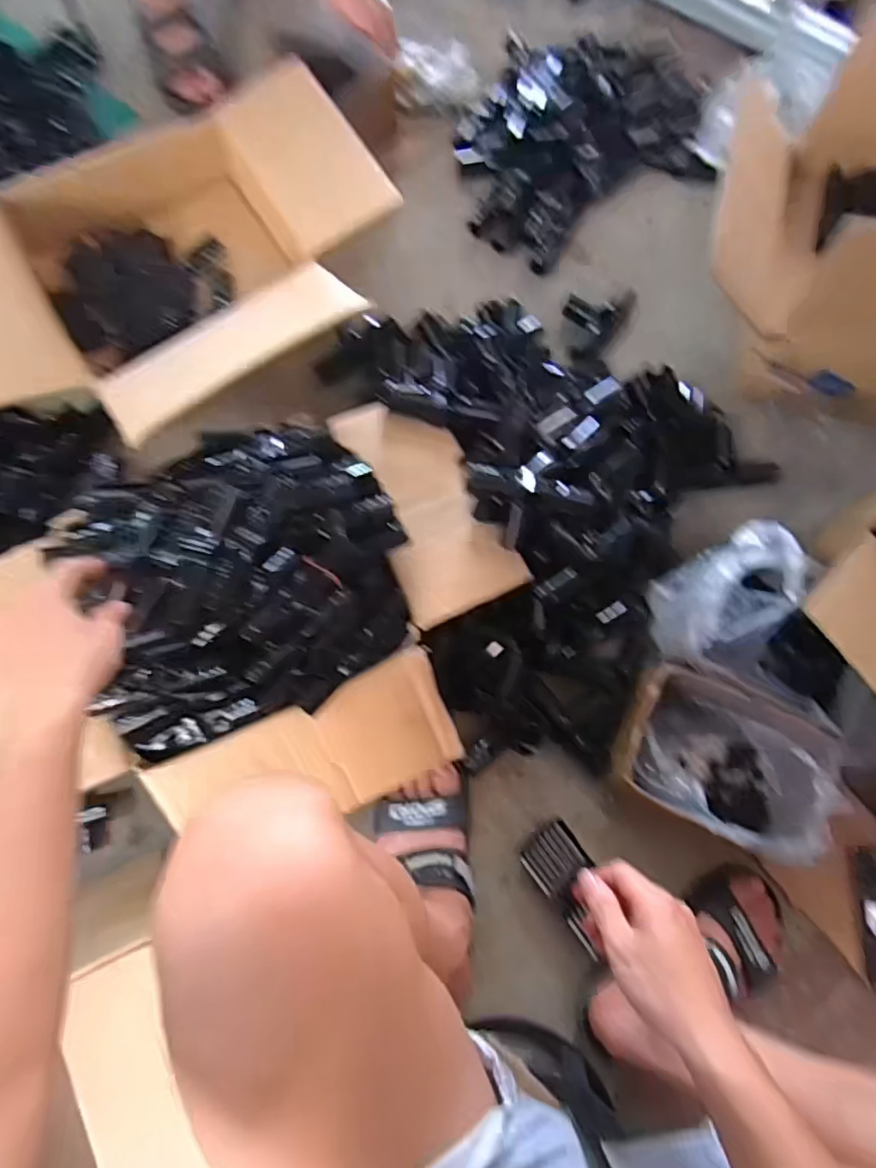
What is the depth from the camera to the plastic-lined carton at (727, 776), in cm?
67.7
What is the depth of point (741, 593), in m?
0.64
